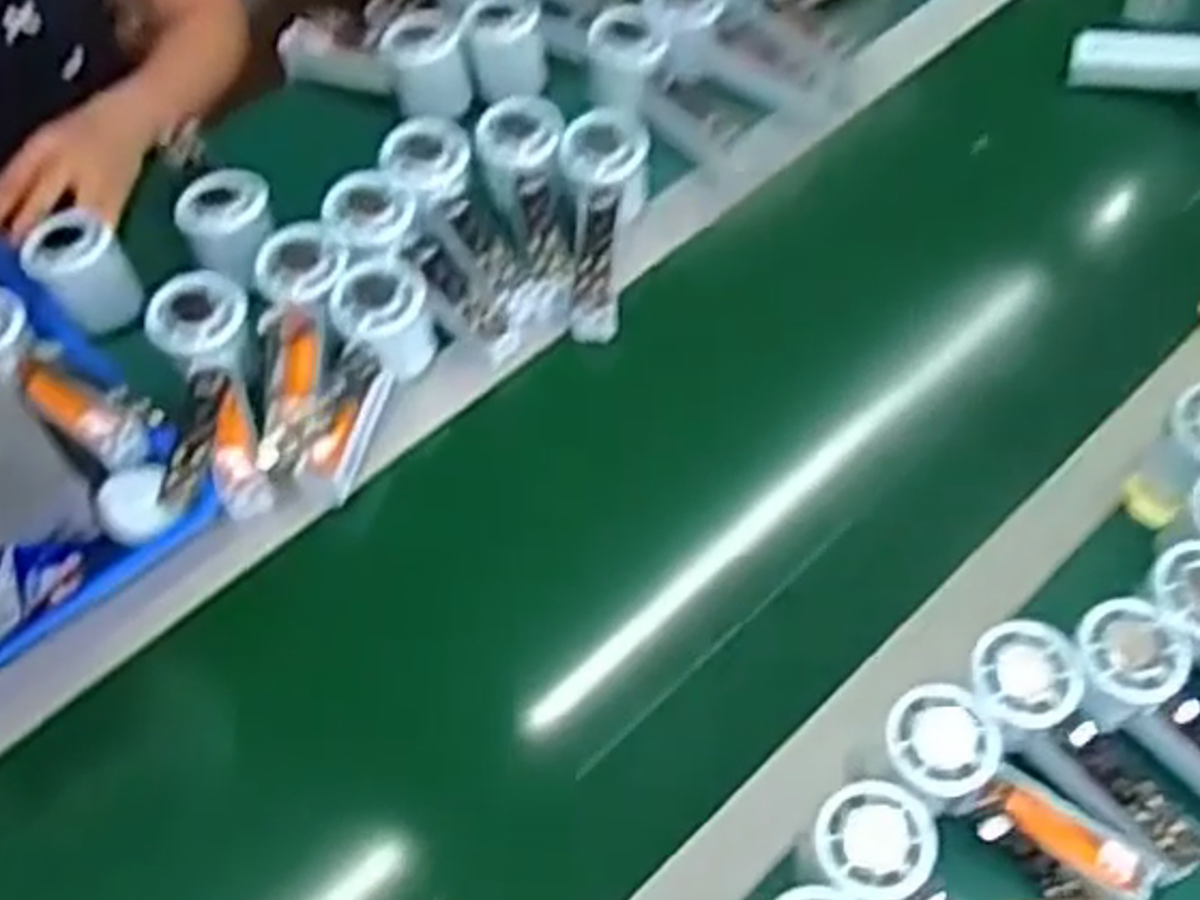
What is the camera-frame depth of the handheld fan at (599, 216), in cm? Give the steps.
Edges: (610, 108), (581, 343)
Actual size across the view: about 16.0 cm
Size in pixels = sqrt((610 - 581)^2 + (343 - 108)^2) = 237 px
Focal length: about 1260 px
Depth = focal length * actual size / size in pixels = 1260 * 16.0 / 237 = 85.1 cm
